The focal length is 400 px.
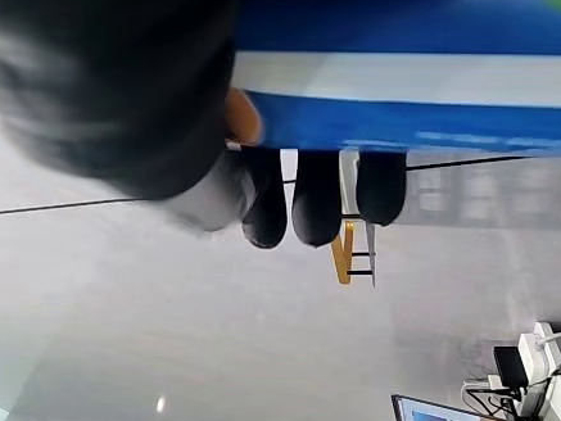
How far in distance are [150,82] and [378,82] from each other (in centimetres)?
4.2

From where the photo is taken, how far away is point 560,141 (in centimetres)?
7.9

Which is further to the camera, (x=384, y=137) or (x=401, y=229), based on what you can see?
(x=401, y=229)

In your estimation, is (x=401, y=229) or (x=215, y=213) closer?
(x=215, y=213)

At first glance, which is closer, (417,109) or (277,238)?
(417,109)

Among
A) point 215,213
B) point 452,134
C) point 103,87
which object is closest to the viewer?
point 103,87

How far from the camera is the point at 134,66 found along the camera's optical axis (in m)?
0.060

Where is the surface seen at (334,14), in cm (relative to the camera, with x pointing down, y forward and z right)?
(-3.8, 7.7, 1.0)

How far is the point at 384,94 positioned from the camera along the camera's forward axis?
7.9 cm

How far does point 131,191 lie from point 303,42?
48mm

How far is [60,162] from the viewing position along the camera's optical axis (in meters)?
0.075

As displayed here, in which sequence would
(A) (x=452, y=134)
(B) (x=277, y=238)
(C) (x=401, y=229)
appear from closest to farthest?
(A) (x=452, y=134)
(B) (x=277, y=238)
(C) (x=401, y=229)

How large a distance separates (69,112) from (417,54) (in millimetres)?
60

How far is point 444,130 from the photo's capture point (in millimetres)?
81

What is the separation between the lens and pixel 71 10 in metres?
0.051

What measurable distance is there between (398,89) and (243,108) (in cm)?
3.4

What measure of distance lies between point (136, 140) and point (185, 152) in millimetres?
12

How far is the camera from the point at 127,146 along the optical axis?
73mm

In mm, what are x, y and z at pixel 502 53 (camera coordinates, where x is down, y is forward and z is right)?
(-27, 68, 38)

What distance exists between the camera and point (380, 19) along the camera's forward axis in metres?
0.074

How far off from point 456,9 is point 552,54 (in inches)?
0.69

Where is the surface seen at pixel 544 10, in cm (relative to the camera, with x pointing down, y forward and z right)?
(-3.3, 6.6, 4.4)

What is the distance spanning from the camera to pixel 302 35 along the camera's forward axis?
79mm
